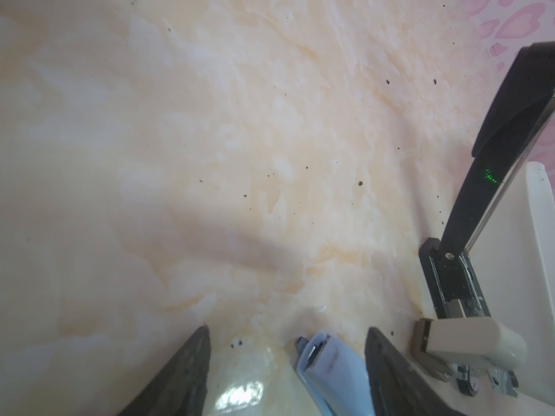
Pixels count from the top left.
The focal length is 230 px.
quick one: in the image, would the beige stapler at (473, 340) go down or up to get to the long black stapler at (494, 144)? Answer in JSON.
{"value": "up"}

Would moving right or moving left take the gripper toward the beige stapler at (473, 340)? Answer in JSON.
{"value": "right"}

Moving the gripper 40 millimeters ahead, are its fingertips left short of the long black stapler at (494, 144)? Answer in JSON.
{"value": true}

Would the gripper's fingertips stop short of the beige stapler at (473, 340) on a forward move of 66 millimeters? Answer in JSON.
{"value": false}

